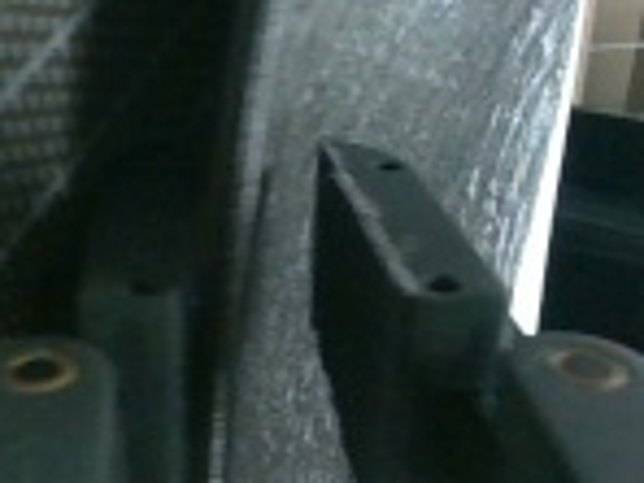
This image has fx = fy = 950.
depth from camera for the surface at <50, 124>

83 mm

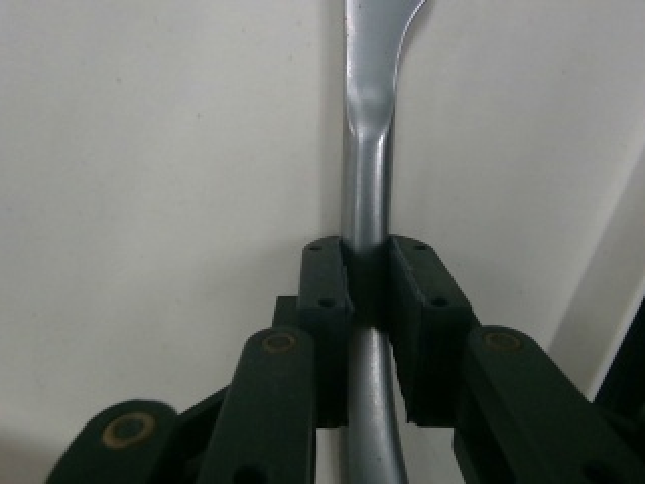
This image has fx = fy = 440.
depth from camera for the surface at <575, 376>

118 mm

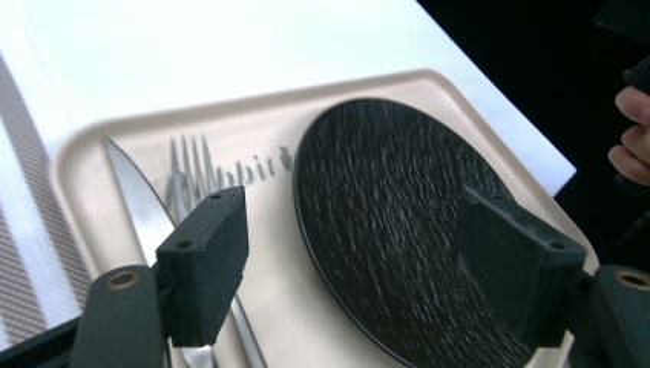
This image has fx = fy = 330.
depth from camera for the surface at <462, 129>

362 mm

